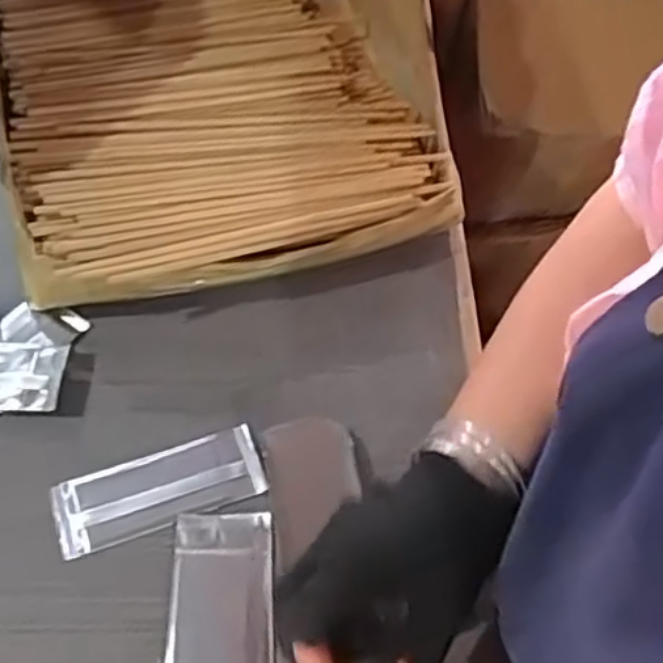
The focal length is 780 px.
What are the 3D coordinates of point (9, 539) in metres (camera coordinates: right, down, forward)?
(-0.189, 0.122, 0.449)

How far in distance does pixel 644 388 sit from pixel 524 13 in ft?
1.66

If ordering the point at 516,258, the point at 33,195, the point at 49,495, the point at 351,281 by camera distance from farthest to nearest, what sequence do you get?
the point at 516,258 > the point at 351,281 > the point at 33,195 > the point at 49,495

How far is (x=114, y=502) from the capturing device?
0.46 m

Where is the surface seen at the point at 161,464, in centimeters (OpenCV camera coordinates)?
(-10.5, 8.3, 47.8)

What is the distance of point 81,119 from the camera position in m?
0.56

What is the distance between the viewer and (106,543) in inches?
17.63

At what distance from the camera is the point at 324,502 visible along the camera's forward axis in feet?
1.54

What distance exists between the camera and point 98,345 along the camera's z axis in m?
0.52

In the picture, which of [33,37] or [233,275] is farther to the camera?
[33,37]

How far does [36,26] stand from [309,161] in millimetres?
262

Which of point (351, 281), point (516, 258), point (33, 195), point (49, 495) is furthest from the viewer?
point (516, 258)

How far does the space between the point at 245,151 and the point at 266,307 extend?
111mm

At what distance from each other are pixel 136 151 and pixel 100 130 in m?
0.04

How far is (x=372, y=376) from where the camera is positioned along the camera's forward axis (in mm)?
522

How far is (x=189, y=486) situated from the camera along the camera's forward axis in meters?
0.47

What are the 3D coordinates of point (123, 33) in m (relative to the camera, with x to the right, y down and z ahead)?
(-0.166, -0.238, 0.623)

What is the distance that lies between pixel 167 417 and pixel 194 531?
0.08 metres

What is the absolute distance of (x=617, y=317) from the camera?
0.31 m

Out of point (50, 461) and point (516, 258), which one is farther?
point (516, 258)

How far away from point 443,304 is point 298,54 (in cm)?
24.0

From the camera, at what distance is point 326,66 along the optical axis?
2.027 feet

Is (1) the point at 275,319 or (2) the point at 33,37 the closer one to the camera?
(1) the point at 275,319
